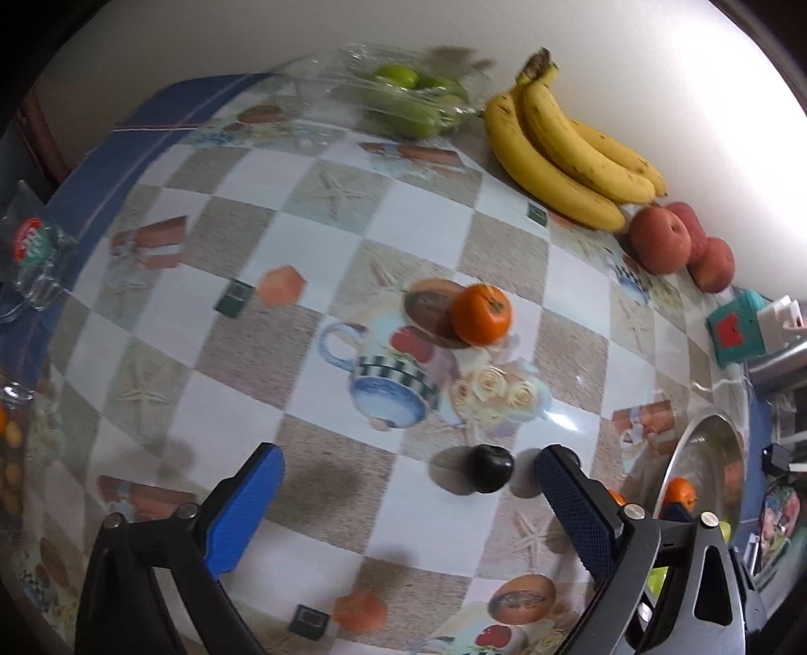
The small orange located at x=480, y=312 is approximately four centimetres in width.
The small orange located at x=480, y=312 is at a depth of sixteen centimetres.
